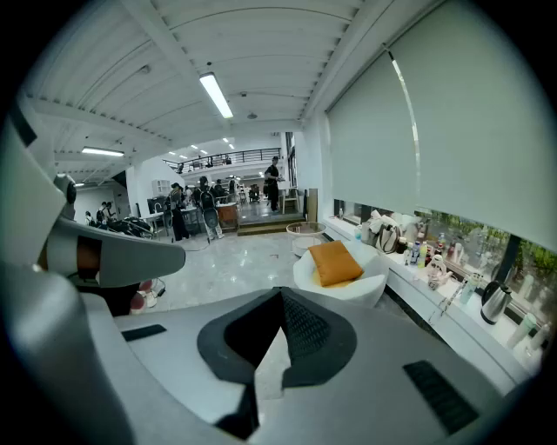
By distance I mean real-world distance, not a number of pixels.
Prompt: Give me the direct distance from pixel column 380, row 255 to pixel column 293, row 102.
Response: 3.26 metres

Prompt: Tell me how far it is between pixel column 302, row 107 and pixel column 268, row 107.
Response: 0.79 metres

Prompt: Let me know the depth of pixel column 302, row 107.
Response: 2.47 metres

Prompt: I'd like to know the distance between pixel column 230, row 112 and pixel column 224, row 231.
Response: 2.81 metres

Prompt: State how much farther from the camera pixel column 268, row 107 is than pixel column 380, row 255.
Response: 1.30 metres

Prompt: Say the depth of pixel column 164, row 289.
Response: 1.29 metres

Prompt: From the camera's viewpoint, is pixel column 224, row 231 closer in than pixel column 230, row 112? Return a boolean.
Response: False

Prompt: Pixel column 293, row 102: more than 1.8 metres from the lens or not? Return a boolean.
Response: True

